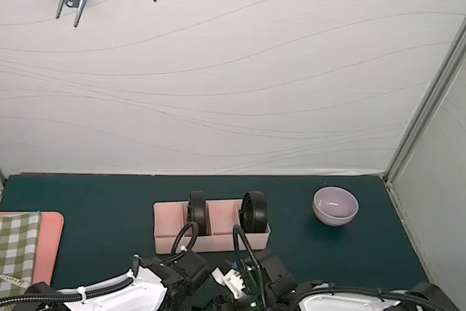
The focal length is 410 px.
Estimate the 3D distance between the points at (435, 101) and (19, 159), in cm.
113.4
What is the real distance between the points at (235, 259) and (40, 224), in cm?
56.2
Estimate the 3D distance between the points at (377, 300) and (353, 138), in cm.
73.7
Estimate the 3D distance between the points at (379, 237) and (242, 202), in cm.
38.9
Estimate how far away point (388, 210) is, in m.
1.179
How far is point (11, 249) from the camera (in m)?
1.064
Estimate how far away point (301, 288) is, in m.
0.717
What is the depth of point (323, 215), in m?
1.077
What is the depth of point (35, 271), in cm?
102.6
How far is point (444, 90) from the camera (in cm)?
102.1
